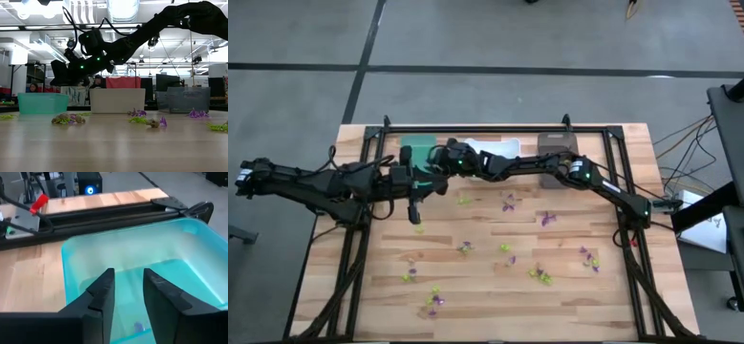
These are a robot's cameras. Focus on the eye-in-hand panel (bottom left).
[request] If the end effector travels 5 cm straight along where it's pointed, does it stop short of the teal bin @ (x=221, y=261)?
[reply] Yes
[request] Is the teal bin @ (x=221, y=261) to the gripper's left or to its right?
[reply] From what I can see, right.
